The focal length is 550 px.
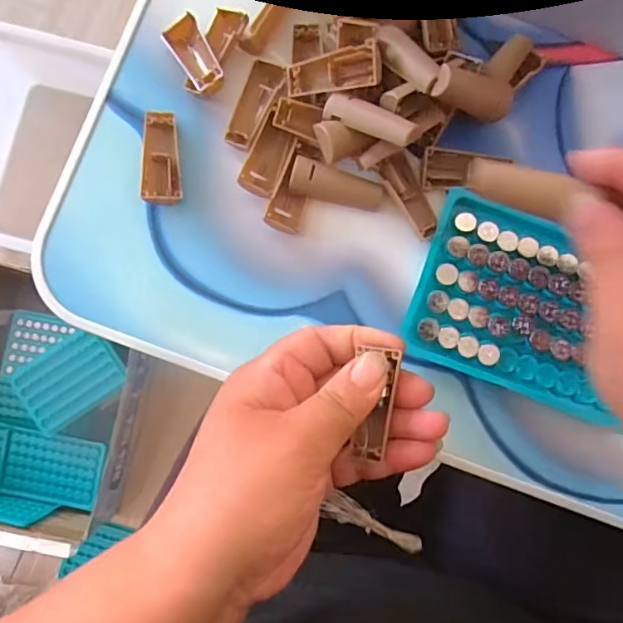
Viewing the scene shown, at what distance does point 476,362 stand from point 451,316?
0.092 ft

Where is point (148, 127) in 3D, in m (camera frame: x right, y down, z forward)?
(-0.088, -0.099, 0.294)

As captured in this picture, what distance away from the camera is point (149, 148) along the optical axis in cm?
29.3

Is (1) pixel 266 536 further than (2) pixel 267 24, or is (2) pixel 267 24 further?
(2) pixel 267 24

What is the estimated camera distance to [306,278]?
299mm

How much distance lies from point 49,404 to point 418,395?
2.014 ft

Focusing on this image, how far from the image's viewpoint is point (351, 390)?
0.23 m

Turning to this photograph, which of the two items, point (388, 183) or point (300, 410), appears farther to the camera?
point (388, 183)

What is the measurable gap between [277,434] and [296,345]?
0.05 m

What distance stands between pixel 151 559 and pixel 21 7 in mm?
930

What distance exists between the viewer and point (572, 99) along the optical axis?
315 millimetres

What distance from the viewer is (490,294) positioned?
0.29 metres

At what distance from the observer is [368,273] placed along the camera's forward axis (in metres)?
0.30

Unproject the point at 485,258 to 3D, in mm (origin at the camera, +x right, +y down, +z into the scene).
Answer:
(93, -28, 292)

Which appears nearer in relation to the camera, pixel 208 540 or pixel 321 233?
pixel 208 540

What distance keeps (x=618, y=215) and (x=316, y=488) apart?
153 mm

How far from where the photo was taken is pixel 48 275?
0.956 feet

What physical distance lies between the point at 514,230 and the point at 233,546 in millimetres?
213

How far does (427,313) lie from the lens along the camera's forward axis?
0.956 feet

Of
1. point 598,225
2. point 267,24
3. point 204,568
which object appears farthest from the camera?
point 267,24

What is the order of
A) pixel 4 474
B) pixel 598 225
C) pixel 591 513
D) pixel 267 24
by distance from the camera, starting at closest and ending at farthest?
pixel 598 225
pixel 591 513
pixel 267 24
pixel 4 474

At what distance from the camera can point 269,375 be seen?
0.750 ft

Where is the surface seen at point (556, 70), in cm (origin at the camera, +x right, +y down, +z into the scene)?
(14.1, -13.9, 31.7)
